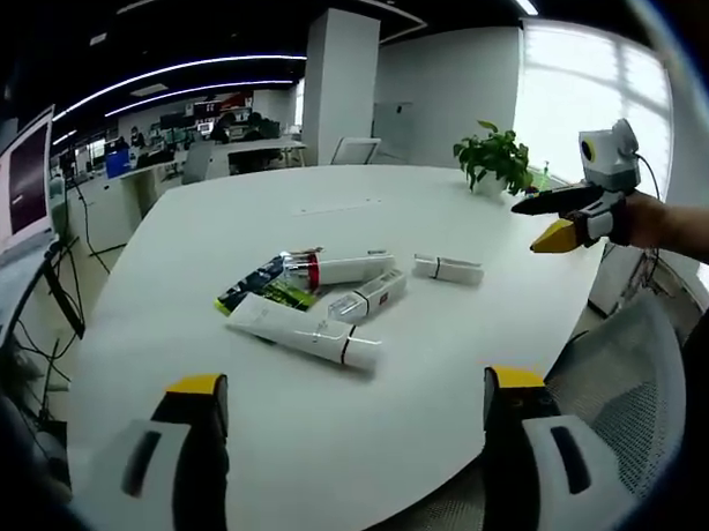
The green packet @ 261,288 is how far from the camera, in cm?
About 33.2 centimetres.
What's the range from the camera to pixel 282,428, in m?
0.177 metres, roughly.
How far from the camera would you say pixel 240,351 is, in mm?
244 millimetres from the camera.
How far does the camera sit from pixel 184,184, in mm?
Looks like 1632 millimetres.
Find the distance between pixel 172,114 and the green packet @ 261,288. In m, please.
They're about 5.993 metres apart.
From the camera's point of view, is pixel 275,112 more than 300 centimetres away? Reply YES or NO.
YES
